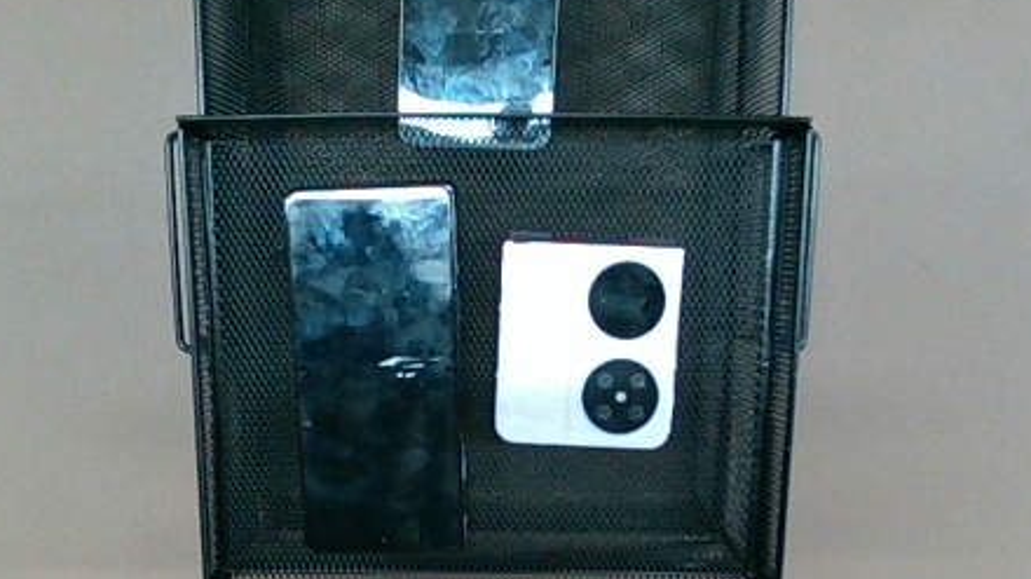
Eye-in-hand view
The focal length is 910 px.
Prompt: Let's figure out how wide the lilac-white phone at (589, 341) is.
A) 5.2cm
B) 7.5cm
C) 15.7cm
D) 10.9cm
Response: B) 7.5cm

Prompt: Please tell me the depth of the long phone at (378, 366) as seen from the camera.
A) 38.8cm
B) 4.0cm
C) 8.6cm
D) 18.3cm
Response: A) 38.8cm

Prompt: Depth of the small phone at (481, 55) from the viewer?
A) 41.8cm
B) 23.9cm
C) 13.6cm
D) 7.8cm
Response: A) 41.8cm

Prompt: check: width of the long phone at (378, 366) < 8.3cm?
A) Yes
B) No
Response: A) Yes

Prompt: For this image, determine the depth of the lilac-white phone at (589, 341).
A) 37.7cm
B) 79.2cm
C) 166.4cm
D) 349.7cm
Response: A) 37.7cm

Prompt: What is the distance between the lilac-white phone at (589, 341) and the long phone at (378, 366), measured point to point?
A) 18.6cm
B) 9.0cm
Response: B) 9.0cm

